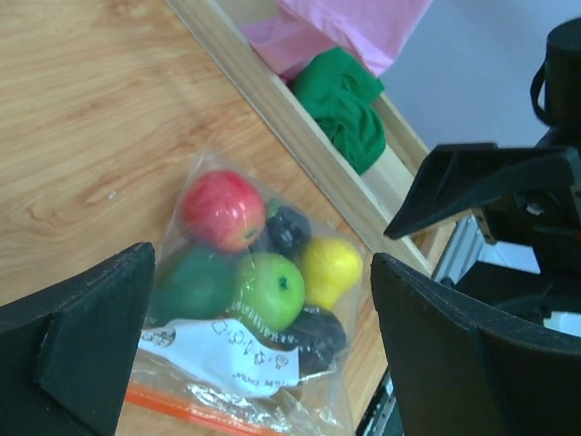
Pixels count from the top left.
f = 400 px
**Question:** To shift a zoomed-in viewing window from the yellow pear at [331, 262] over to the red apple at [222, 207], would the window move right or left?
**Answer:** Left.

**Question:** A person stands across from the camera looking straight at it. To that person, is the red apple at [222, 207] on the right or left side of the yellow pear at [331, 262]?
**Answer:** Right.

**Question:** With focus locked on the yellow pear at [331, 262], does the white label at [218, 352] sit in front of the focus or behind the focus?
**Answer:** In front of the focus.

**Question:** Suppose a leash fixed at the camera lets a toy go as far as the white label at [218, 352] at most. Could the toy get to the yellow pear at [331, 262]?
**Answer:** No.

